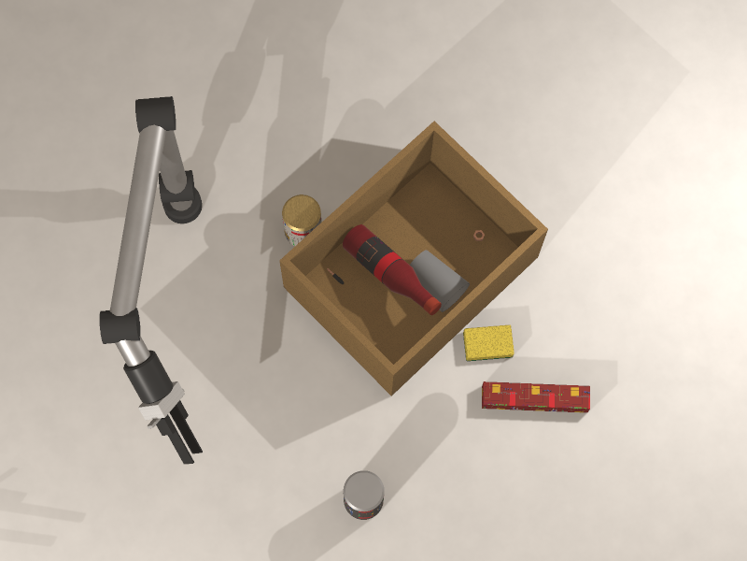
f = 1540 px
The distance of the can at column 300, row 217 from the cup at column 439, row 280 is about 0.3 m.
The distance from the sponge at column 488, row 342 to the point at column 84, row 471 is 0.8 m.
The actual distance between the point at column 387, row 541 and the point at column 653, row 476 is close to 0.5 m.
